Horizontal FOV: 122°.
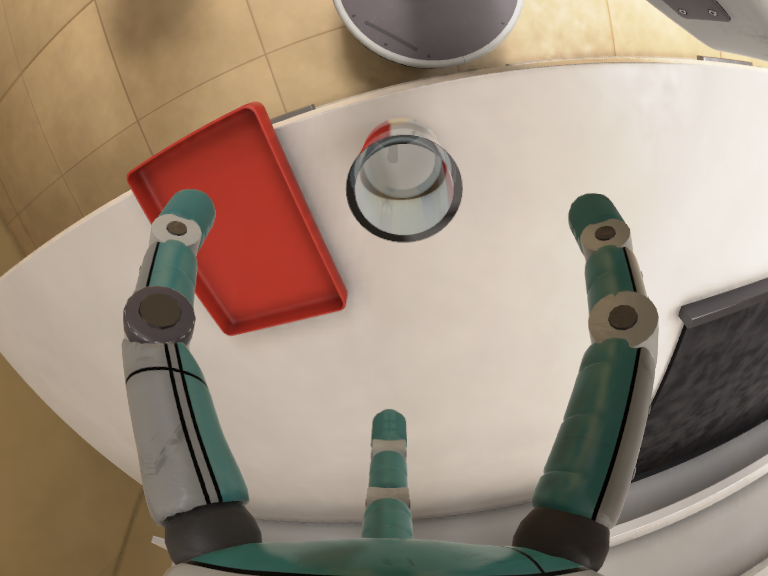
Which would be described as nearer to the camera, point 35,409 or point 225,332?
point 225,332

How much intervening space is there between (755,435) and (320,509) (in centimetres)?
131.2

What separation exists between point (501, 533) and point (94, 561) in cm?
254.0

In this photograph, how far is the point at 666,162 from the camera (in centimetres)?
27.9

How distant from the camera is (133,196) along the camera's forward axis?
1.045ft

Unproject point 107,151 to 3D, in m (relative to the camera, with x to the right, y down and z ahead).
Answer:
(-1.185, -0.585, 1.156)

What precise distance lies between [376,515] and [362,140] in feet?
0.907

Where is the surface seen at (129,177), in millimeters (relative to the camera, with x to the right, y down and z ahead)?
(-250, -108, 283)

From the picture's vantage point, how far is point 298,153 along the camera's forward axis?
0.298 m

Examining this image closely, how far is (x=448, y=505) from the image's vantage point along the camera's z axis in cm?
77.2

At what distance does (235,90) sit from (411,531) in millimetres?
1339

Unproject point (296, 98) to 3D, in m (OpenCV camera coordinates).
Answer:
(-0.296, -0.642, 1.087)

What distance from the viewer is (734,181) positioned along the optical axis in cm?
27.6

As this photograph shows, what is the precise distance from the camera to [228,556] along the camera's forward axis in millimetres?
34

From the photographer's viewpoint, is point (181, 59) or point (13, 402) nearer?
point (181, 59)

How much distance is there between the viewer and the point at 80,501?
4.744ft

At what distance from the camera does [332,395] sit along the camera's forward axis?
498 millimetres

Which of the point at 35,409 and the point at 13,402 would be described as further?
the point at 35,409

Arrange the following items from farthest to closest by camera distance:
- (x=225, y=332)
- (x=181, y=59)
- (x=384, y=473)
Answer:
(x=181, y=59)
(x=225, y=332)
(x=384, y=473)

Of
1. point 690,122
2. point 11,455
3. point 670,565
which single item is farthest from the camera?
point 11,455

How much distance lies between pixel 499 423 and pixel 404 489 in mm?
485

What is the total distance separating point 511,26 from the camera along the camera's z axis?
29.05 inches

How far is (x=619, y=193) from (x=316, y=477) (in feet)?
2.385
